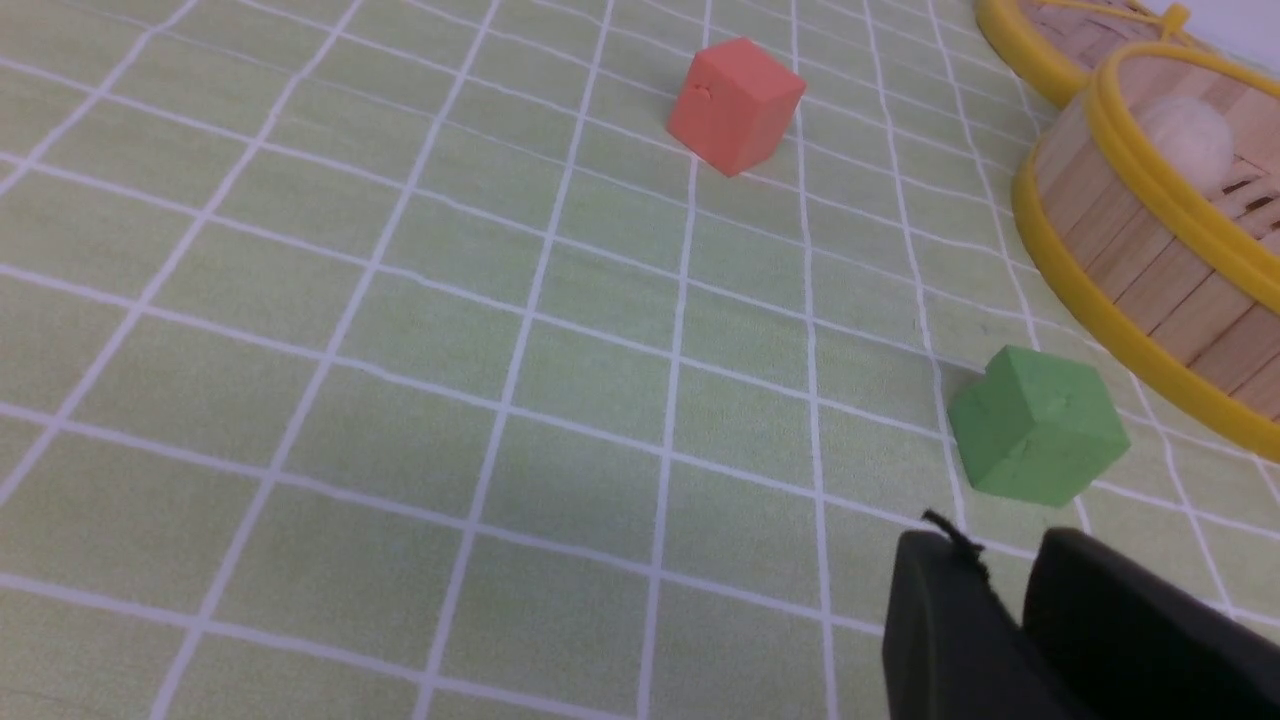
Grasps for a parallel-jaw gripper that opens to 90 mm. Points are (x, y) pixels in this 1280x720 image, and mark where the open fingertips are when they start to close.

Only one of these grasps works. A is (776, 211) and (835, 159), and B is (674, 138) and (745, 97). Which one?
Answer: B

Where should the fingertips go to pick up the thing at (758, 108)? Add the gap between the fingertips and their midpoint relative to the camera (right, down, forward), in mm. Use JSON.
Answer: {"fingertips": [[676, 88], [779, 168]], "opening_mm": 57, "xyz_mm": [34, -100, 371]}

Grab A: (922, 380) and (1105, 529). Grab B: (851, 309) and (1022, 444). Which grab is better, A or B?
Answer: A

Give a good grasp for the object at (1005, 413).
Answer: [[947, 343], [1069, 554]]

